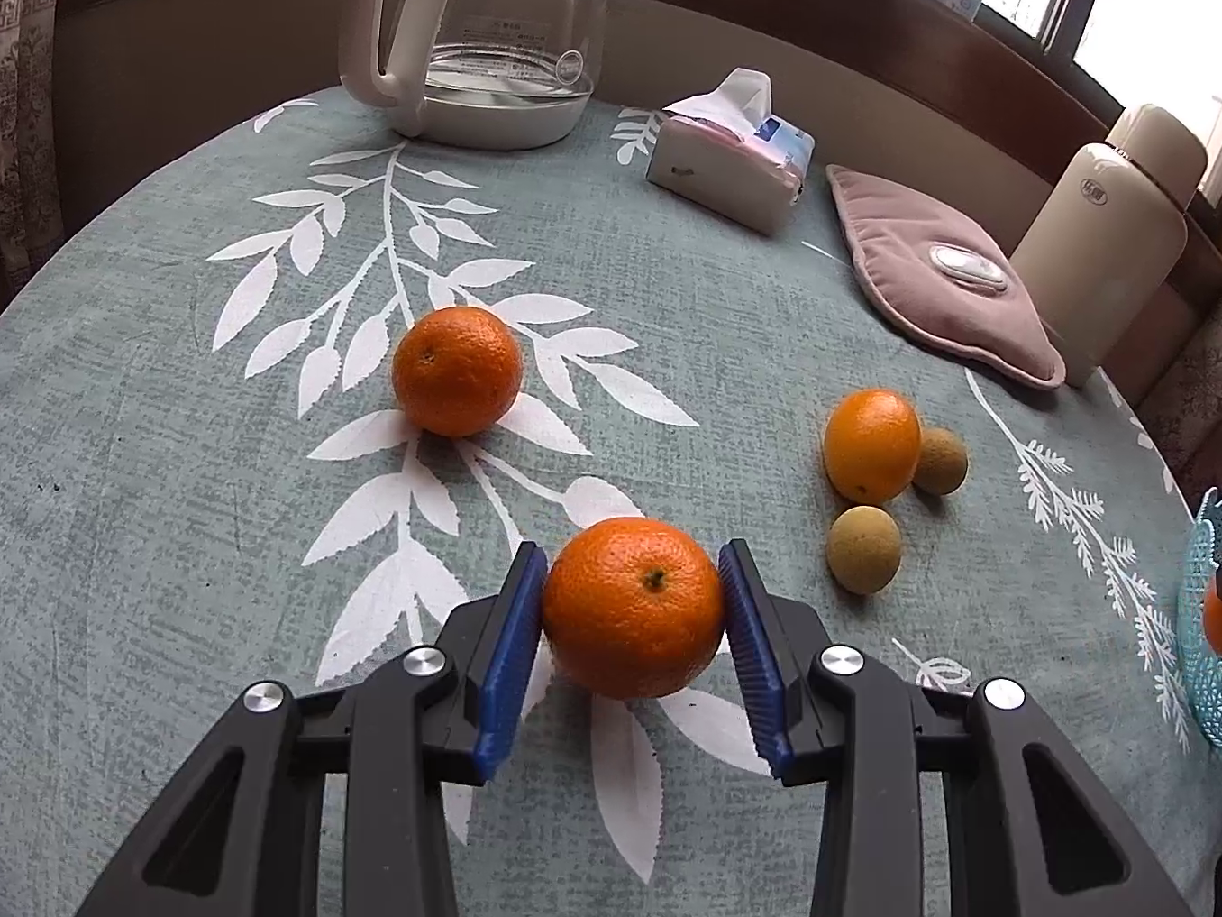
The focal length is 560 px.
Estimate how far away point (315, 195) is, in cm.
22.3
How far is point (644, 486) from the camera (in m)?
0.173
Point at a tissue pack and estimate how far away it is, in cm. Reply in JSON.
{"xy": [729, 149], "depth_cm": 30.3}
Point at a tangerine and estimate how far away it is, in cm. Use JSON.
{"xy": [634, 622], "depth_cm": 9.8}
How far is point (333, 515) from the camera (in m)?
0.134
